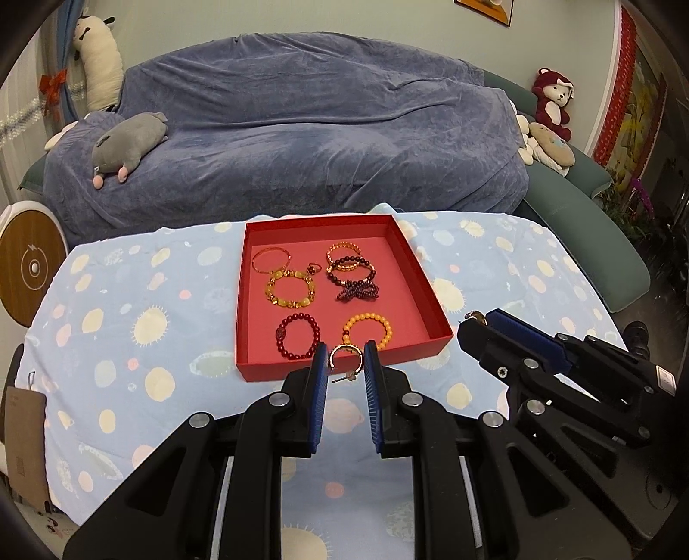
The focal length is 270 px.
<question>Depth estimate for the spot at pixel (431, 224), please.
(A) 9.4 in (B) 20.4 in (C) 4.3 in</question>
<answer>B</answer>
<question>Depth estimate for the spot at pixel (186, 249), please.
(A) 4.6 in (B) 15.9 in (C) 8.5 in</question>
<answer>B</answer>
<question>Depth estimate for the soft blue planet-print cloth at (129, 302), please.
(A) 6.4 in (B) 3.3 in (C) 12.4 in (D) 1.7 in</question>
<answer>C</answer>
